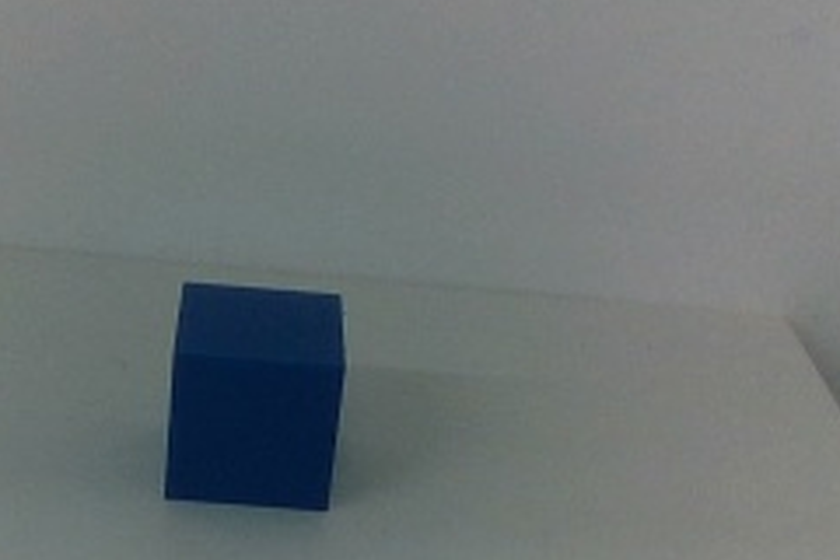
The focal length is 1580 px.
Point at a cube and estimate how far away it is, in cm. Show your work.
Position in the image: (260, 334)
Edges: (247, 502), (265, 292)
Size in the image = √((265 − 247)² + (502 − 292)²) = 211 px
Physical size ≈ 6.6 cm
Distance from the camera = focal length × physical size / size in the image = 1580 × 6.6 / 211 = 49.4 cm
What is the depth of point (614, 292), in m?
0.65
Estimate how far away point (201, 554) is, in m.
0.47
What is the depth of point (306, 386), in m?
0.47
